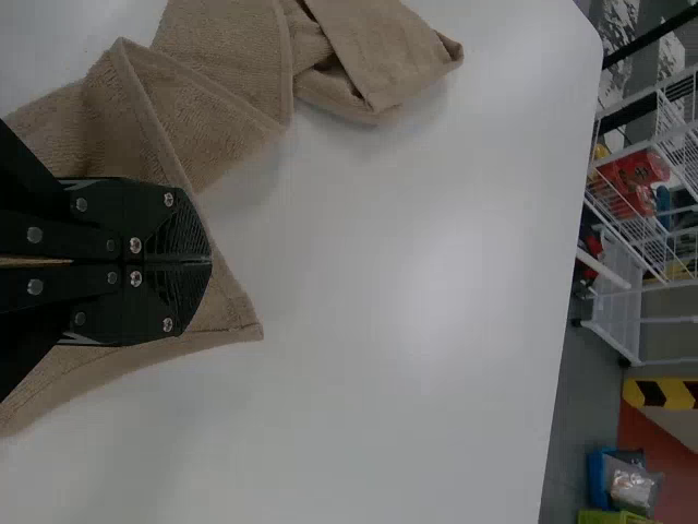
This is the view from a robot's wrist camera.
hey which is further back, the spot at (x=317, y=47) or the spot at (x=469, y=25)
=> the spot at (x=469, y=25)
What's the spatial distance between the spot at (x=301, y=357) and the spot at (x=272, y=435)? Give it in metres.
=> 0.057 meters
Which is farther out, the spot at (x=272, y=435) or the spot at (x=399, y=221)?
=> the spot at (x=399, y=221)
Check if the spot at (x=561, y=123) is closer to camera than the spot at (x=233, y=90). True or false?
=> false
